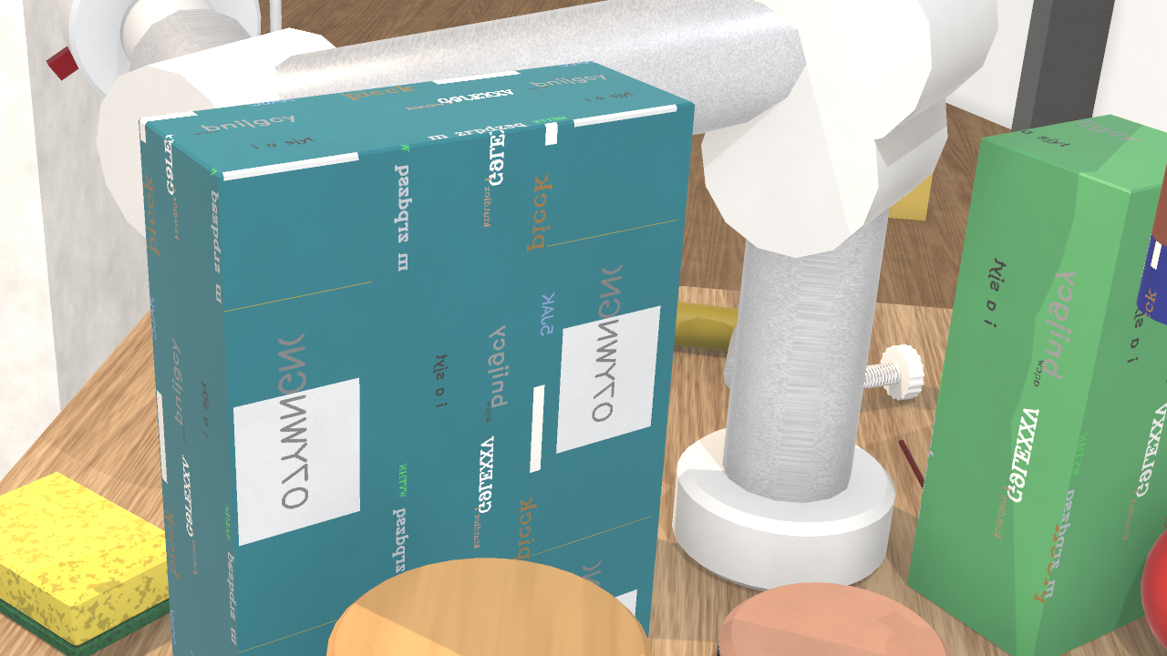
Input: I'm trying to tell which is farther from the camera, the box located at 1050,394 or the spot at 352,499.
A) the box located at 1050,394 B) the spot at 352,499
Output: A
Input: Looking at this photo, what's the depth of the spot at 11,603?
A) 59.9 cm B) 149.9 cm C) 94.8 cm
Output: A
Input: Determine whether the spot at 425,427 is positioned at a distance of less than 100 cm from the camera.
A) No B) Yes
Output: B
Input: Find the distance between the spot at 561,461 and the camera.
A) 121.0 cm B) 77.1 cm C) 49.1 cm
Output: C
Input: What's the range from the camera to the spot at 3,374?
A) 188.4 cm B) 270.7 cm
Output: A
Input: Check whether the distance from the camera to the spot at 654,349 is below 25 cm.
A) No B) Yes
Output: A
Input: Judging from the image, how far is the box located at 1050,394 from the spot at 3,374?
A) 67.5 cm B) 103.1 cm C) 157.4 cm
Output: C
